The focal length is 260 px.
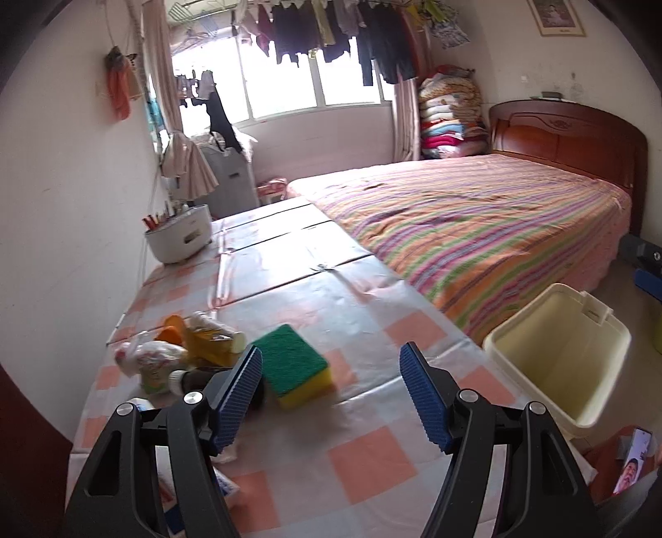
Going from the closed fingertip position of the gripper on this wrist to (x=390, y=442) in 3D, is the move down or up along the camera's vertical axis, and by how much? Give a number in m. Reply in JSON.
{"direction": "down", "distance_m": 0.099}

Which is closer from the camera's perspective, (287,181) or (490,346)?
(490,346)

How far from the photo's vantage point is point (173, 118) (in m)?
1.200

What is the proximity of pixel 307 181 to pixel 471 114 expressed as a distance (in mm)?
2066

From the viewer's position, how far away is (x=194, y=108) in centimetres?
147.4

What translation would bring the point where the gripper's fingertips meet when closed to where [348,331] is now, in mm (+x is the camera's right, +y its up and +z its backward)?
(22, -26, -175)

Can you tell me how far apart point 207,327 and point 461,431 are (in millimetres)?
327

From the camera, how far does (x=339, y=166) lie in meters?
2.654

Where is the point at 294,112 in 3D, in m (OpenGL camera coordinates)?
(-0.384, 1.787, -2.240)

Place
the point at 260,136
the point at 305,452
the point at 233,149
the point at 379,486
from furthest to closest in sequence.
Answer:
1. the point at 260,136
2. the point at 233,149
3. the point at 305,452
4. the point at 379,486

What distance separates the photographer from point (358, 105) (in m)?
2.378

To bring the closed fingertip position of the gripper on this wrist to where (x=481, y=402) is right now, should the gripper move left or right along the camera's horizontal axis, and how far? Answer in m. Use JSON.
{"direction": "right", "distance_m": 0.051}

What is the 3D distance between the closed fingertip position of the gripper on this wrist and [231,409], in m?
0.064

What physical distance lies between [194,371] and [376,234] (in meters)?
0.463

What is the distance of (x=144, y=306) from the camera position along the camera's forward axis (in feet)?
1.488

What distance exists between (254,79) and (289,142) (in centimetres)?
86.4

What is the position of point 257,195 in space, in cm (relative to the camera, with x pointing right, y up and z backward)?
(-67.5, 78.6, -217.8)

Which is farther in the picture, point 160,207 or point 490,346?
point 160,207

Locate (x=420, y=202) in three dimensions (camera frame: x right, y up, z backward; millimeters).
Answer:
(262, 231, -682)

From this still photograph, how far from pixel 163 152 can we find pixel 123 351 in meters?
1.619

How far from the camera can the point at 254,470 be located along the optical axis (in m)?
0.167

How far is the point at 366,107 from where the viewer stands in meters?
2.409

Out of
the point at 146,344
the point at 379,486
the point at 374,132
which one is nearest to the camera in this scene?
the point at 379,486

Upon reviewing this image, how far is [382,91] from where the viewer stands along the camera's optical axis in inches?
92.57

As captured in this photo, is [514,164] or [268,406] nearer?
[268,406]

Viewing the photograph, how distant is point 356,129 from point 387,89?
702mm

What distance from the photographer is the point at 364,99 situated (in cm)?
239.8
